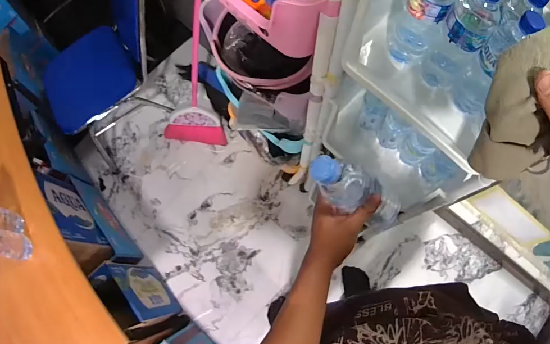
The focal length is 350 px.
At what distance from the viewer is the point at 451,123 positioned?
497mm

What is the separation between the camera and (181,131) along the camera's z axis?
5.250 ft

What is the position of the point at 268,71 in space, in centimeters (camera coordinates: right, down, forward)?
(-1.8, -24.2, 81.8)

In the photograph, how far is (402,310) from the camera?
18.41 inches

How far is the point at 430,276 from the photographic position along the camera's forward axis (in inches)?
57.01

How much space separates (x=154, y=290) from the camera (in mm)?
1294

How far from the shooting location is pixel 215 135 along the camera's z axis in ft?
5.392

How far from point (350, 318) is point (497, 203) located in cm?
89.7

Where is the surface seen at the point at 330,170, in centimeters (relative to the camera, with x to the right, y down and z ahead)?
(6.3, -0.1, 39.8)

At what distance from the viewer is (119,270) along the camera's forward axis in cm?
121.3

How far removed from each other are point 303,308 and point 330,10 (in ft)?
1.328

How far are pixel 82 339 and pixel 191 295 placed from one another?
2.738 feet

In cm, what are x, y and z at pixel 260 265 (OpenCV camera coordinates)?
(-7.0, 41.3, 149.7)

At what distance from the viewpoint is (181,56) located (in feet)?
5.985

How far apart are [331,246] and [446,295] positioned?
24.8 centimetres

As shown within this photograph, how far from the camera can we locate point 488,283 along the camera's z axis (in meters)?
1.428

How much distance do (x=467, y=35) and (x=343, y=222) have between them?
11.64 inches
